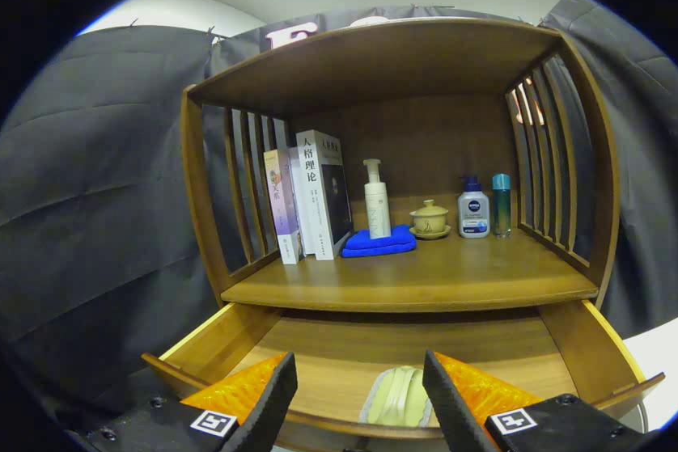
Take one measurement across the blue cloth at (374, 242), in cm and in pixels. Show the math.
True size ≈ 12.5 cm
Endpoints: (344, 246), (413, 237)
Apparent size = √((413 − 344)² + (246 − 237)²) = 70 px
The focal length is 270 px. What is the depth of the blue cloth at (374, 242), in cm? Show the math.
Distance from the camera = focal length × true size ÷ apparent size = 270 × 12.5 ÷ 70 = 48.2 cm
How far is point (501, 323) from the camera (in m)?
0.38
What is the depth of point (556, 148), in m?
0.29
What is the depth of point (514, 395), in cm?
8.1
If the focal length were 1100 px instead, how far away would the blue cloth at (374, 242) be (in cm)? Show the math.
Distance from the camera = focal length × true size ÷ apparent size = 1100 × 12.5 ÷ 70 = 196.4 cm
